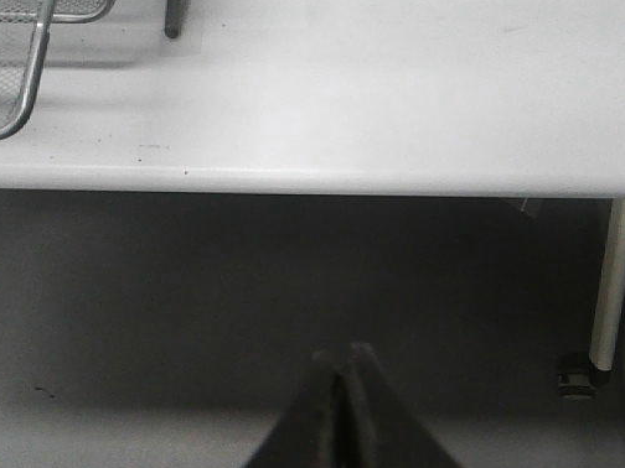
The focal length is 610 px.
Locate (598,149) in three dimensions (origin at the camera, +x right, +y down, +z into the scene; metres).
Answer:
(0.181, -0.054, 0.377)

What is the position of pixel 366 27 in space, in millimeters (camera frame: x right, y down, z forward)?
(38, -147, 430)

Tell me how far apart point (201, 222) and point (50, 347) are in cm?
34.2

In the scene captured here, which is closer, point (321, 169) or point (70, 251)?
point (321, 169)

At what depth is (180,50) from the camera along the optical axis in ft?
1.424

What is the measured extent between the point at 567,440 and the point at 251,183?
31.83 inches

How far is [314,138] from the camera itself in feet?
1.305

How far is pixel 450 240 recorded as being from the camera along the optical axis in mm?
1111

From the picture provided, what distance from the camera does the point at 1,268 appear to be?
1.181 meters

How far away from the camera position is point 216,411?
1036 mm

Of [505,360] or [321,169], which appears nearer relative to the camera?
[321,169]

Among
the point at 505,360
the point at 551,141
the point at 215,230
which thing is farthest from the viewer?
the point at 215,230

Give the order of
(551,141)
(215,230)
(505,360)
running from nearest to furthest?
(551,141), (505,360), (215,230)

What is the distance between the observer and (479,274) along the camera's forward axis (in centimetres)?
108.2

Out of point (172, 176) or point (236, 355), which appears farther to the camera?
point (236, 355)

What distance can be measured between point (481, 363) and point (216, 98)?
2.520 feet

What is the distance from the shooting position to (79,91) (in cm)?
42.6

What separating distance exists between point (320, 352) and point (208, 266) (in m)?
0.261

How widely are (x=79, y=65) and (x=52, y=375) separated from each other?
803mm

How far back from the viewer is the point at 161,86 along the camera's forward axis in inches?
16.65

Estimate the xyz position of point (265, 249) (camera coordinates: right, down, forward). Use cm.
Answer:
(-8.6, 2.9, 113.1)

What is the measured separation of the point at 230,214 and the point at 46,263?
35.1 centimetres

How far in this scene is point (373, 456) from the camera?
76 mm
